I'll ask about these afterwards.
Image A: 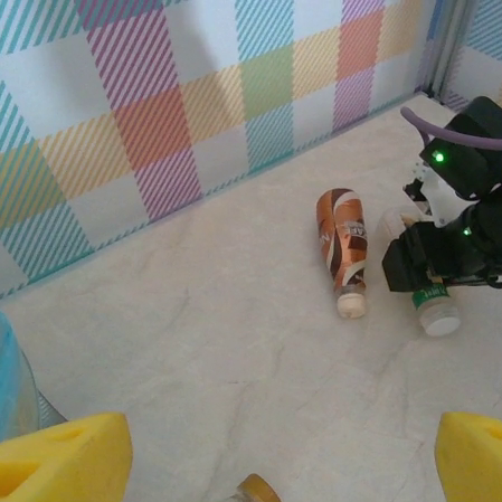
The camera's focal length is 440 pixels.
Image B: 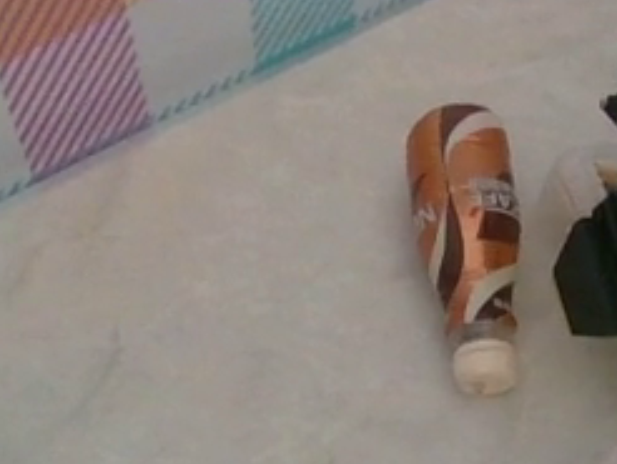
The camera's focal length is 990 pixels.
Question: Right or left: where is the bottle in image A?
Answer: right

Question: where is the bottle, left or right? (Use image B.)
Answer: right

